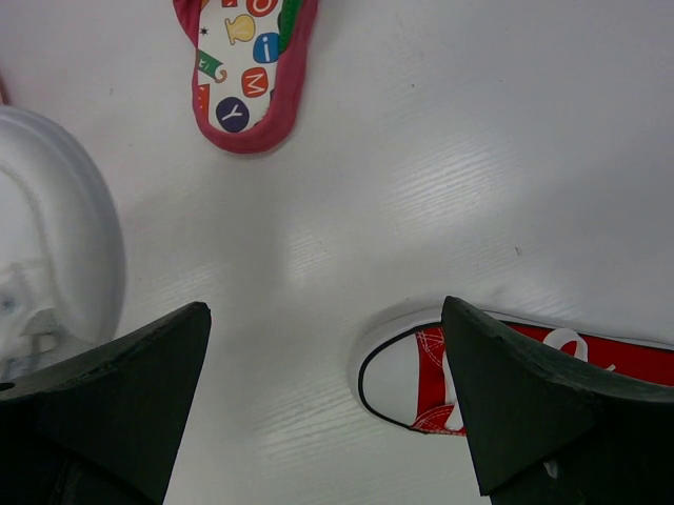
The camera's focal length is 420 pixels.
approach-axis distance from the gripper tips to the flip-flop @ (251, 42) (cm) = 23.1
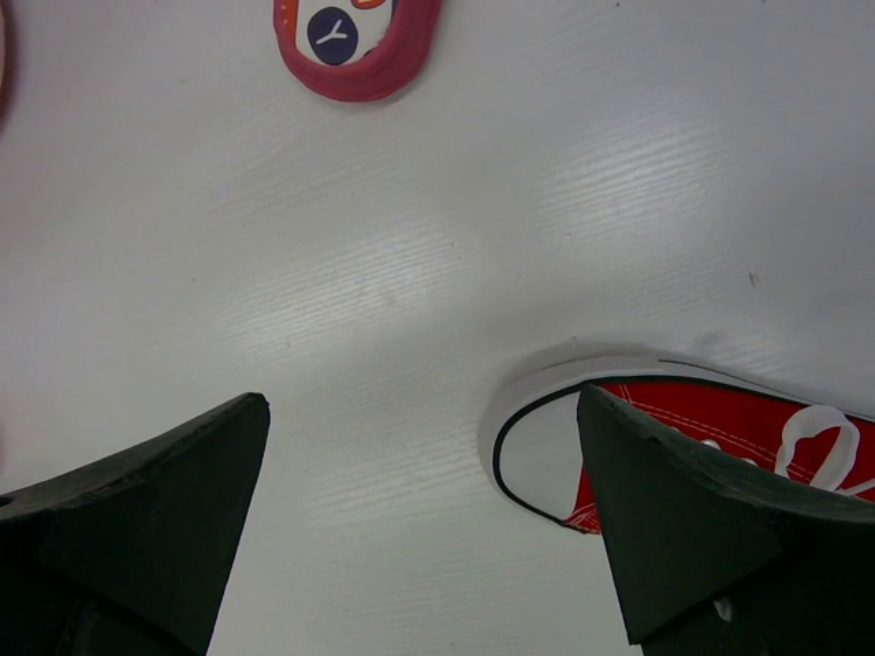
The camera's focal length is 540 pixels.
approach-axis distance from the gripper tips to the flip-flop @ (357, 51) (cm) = 18.3
